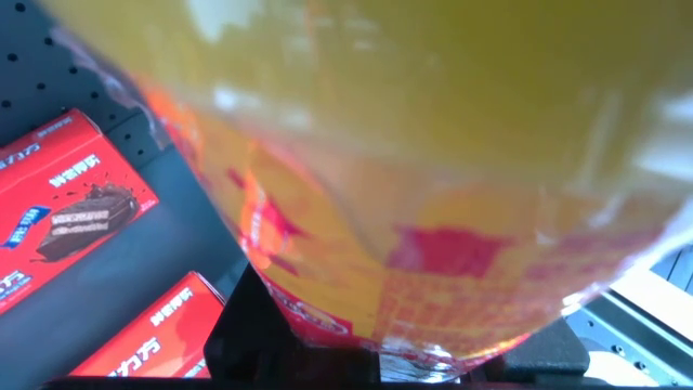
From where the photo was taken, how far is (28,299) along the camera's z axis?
0.928 ft

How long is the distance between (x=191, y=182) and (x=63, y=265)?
123mm

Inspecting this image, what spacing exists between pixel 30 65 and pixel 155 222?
0.145 metres

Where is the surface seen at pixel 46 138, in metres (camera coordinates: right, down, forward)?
(-0.206, -0.042, 0.242)

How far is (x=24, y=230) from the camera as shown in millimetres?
248

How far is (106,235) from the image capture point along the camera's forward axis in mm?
307

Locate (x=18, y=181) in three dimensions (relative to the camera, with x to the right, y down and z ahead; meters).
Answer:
(-0.211, -0.012, 0.227)

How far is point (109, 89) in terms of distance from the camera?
291mm

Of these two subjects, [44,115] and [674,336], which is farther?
[674,336]

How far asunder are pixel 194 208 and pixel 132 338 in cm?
17.6

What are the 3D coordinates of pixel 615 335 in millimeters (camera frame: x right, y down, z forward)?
(299, 150, 385)

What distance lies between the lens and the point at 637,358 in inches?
14.87

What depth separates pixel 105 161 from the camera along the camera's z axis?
263 mm

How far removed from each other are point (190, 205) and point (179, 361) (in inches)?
7.56

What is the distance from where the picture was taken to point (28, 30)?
0.234 meters

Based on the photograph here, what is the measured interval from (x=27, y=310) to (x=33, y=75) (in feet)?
0.593

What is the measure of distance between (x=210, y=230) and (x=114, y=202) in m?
0.080

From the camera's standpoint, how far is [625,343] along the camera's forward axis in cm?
38.2

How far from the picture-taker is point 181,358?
0.554 feet

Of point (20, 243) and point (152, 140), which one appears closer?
point (20, 243)

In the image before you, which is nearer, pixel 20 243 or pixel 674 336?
pixel 20 243
